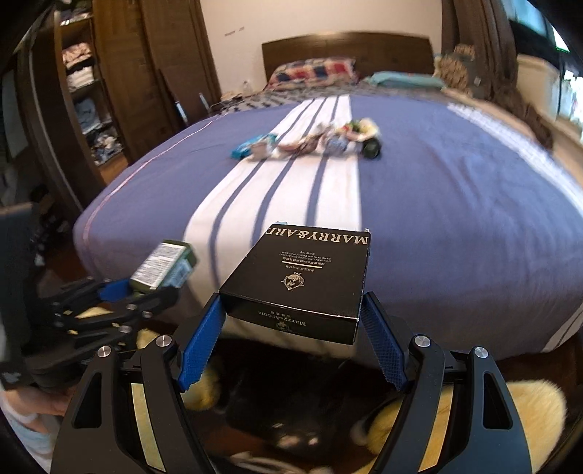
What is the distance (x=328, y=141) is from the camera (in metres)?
0.301

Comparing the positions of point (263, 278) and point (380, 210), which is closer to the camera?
point (263, 278)

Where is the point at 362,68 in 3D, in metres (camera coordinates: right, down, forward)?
(0.577, -1.389, 1.353)

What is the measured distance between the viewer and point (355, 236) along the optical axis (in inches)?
5.23

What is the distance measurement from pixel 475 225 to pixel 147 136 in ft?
5.759

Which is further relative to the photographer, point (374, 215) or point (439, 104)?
point (439, 104)

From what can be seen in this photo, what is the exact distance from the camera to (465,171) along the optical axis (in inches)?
8.96

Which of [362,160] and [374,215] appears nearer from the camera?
[374,215]

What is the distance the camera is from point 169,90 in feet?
4.007

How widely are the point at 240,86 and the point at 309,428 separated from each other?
2.427m

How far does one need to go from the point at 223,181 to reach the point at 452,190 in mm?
311

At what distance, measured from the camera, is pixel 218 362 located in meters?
0.546

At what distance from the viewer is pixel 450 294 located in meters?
0.165

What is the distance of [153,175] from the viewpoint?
17.85 inches

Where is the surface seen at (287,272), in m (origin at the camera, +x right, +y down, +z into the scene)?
(-0.002, 0.016, 0.113)

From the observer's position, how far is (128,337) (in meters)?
0.095

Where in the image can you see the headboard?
(345, 46)

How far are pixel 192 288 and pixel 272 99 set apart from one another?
1.220 metres
